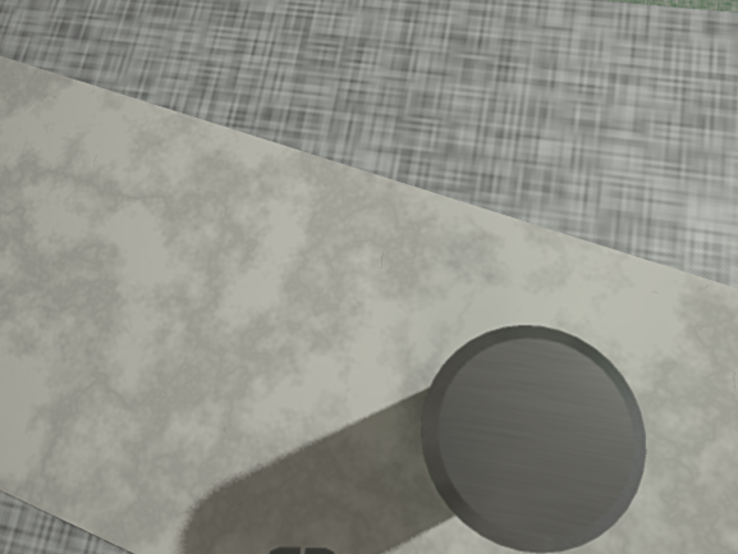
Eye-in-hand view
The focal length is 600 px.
Euclidean distance the can at [533, 439] to the spot at [53, 250]: 27.1 centimeters.
Euclidean distance the spot at [324, 394] to the spot at [266, 465]: 4.1 centimeters.
depth margin the spot at [53, 250] over the can at [533, 439]: 17.0 centimeters.
camera depth of the spot at [357, 513]: 26.8 centimeters.
more distant: the spot at [633, 358] or the spot at [173, 178]: The spot at [173, 178].
